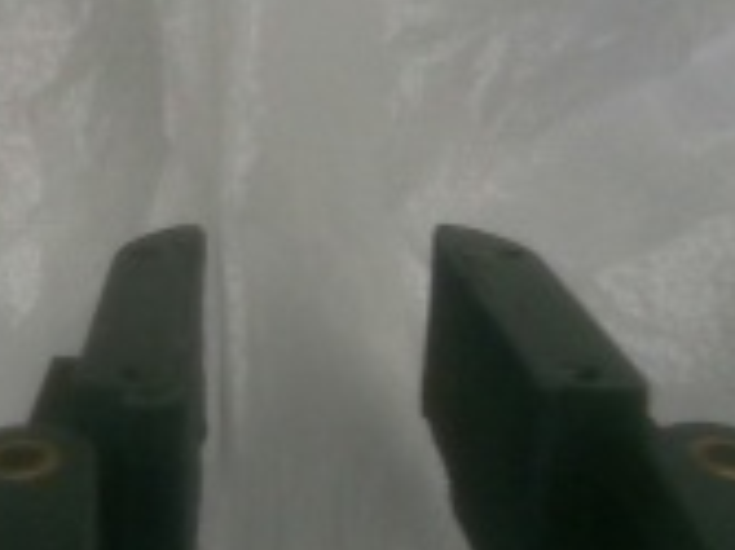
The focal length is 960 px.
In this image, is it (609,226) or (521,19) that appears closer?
(609,226)

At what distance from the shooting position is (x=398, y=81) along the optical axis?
0.145 metres

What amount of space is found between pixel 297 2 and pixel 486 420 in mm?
89

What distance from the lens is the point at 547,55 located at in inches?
6.02

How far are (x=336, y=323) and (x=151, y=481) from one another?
4.9 centimetres

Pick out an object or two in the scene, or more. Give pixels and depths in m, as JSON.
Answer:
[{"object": "bag", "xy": [235, 46], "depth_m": 0.143}]

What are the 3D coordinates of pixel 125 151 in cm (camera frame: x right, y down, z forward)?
(-3.6, -1.8, 13.7)

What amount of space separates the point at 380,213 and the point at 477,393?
1.89 inches

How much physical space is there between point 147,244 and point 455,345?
0.106 ft

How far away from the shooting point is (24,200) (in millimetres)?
133

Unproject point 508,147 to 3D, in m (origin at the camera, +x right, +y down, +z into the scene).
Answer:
(0.020, -0.018, 0.142)

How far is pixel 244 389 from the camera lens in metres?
0.110

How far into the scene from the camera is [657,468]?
72 millimetres

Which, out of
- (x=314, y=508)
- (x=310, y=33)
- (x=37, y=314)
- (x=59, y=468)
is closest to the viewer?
(x=59, y=468)

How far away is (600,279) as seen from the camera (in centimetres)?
12.8

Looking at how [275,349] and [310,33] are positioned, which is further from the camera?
[310,33]

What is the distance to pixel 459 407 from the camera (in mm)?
90

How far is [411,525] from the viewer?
102mm
